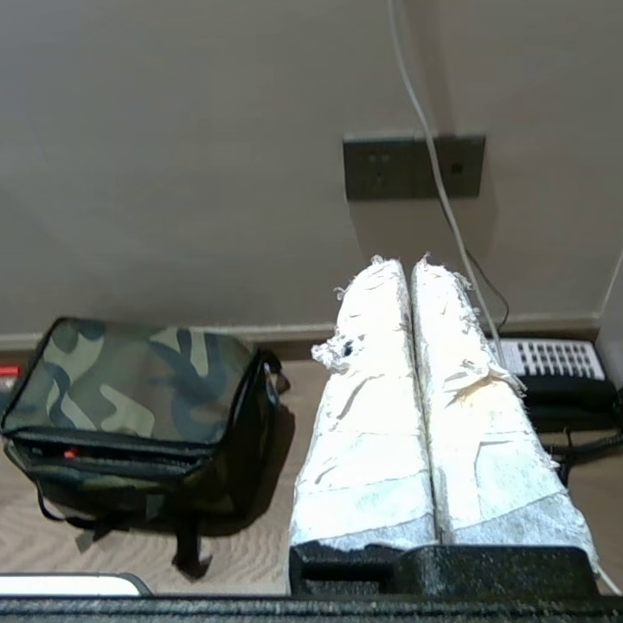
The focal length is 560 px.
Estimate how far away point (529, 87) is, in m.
0.644
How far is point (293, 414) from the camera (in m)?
0.890
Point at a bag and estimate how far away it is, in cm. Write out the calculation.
Location: (136, 393)
Endpoints: (16, 381), (265, 474)
Apparent size = √((265 − 16)² + (474 − 381)²) = 266 px
Physical size ≈ 35.8 cm
Distance from the camera = focal length × physical size / apparent size = 560 × 35.8 / 266 = 75.4 cm
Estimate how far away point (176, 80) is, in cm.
63.6
